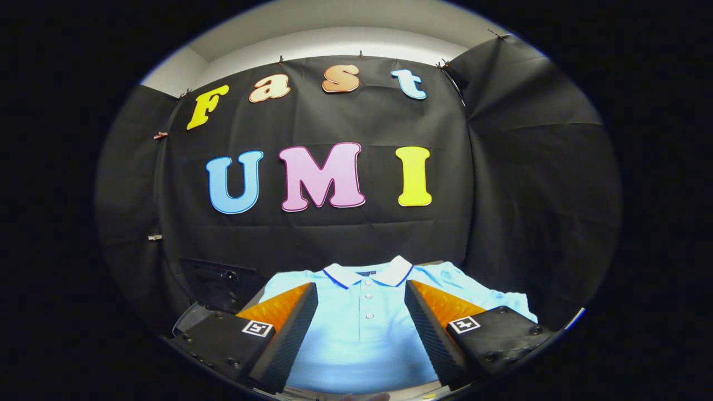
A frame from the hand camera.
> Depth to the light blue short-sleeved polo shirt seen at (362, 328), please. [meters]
0.176 m.
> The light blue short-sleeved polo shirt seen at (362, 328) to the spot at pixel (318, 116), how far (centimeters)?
87.4 cm.
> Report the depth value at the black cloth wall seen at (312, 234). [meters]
0.750 m.
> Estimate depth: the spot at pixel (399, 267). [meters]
0.321 m.
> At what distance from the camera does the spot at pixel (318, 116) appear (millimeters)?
723 mm.
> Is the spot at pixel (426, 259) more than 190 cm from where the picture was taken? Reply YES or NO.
NO.
